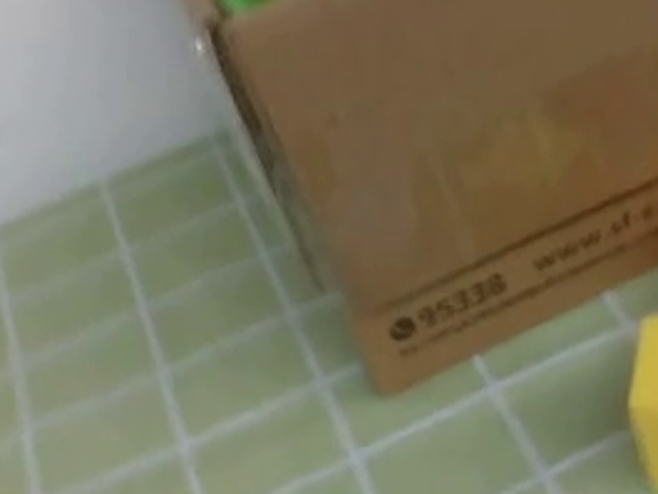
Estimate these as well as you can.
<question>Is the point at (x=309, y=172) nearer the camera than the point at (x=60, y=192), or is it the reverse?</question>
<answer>point at (x=309, y=172)</answer>
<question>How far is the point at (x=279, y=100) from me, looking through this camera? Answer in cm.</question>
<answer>41.0</answer>
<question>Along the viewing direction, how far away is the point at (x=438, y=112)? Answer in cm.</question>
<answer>42.7</answer>
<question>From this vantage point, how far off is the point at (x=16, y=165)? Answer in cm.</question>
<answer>63.2</answer>
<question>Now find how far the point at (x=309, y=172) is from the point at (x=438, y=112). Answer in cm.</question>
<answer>4.1</answer>
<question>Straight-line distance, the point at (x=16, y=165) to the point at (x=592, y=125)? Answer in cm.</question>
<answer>27.8</answer>
